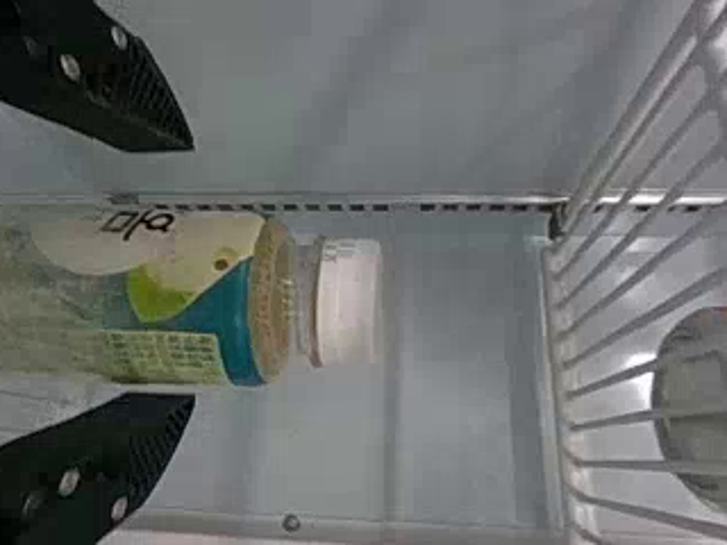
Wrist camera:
Q: Measure the straight-line distance from the spot at 564,203 to the bottle at 182,300. A rough figure will do.
A: It's about 233 mm.
Q: distance camera the bottle at 182,300
A rough figure will do.
A: Roughly 130 mm.
Q: From the viewpoint of this shot, is the spot at 564,203 under 100 mm away? (yes/no)
A: no
Q: distance the spot at 571,121 and the spot at 446,237
A rough figure will do.
A: Best guess: 114 mm.
Q: Which has more distance from the camera: the spot at 123,362 or the spot at 446,237?
A: The spot at 446,237 sits farther back.
Q: Looking at this photo, is the spot at 571,121 farther from the camera than the spot at 162,512? (yes/no)
A: no
Q: camera to the spot at 60,132 distance pls
A rough figure will do.
A: 251 mm from the camera.
Q: What depth would a depth sensor at the camera report for the spot at 721,487? A rough figure will do.
A: Approximately 143 mm.
